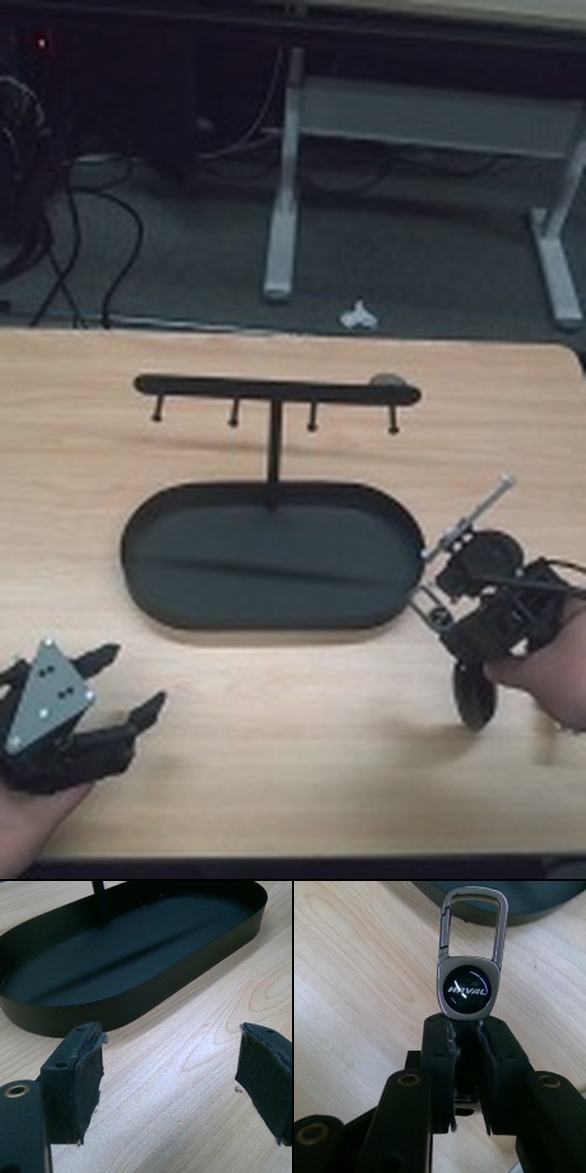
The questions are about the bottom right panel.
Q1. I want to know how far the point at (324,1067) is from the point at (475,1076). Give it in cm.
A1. 14.4

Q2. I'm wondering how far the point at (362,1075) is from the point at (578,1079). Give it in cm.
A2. 16.3

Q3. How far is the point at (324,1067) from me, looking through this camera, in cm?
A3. 20.2

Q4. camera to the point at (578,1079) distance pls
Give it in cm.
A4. 20.9

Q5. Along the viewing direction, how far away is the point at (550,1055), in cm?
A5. 20.7

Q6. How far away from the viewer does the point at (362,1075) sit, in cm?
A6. 20.3

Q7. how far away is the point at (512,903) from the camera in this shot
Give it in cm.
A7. 19.4

